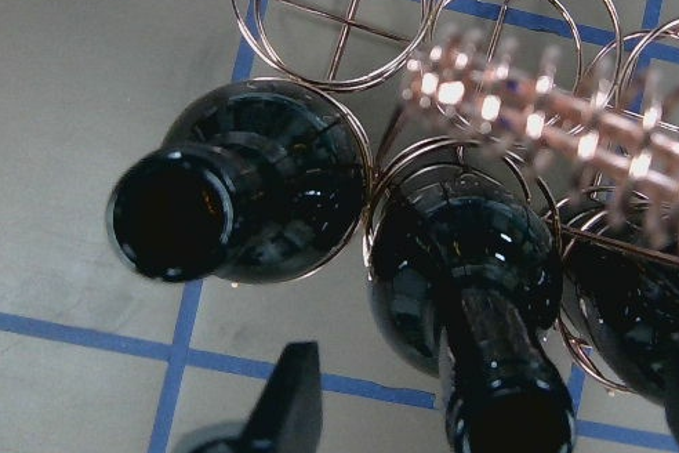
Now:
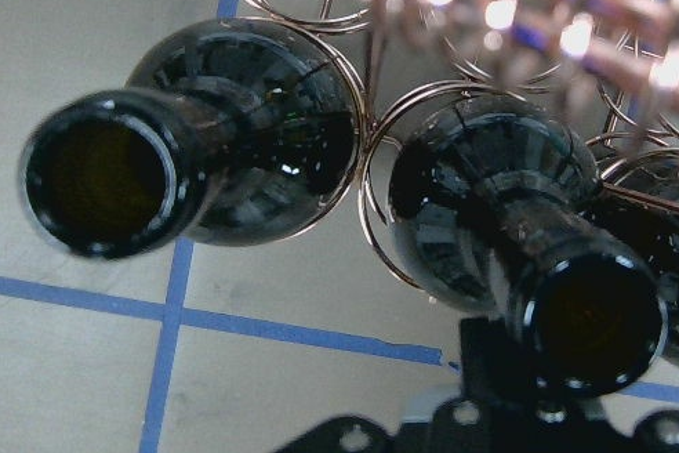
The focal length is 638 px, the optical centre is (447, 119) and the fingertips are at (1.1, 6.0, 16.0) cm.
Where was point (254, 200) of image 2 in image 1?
[274, 242]
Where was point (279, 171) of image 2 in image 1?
[298, 216]
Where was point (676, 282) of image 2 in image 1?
[648, 323]
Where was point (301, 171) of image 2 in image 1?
[315, 217]
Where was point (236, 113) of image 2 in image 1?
[264, 164]
